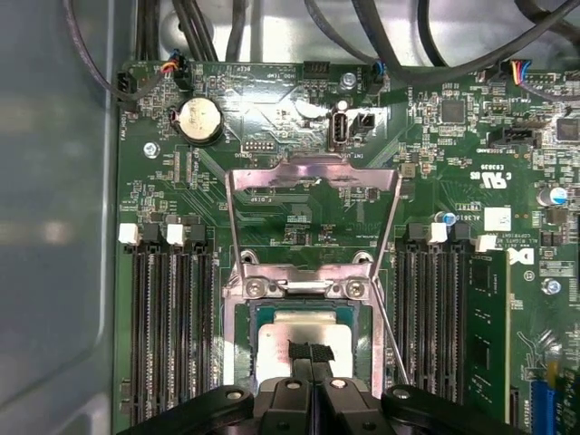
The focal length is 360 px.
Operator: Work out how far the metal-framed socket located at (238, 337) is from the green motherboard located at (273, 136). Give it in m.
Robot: approx. 0.098m
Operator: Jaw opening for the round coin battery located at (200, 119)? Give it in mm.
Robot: approx. 22mm
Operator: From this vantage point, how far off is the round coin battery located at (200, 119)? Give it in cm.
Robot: approx. 16.8cm
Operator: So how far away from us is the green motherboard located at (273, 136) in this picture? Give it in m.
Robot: approx. 0.175m
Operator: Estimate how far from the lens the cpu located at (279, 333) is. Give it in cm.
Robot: approx. 16.5cm
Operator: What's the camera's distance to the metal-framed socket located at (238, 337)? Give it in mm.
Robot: approx. 171mm
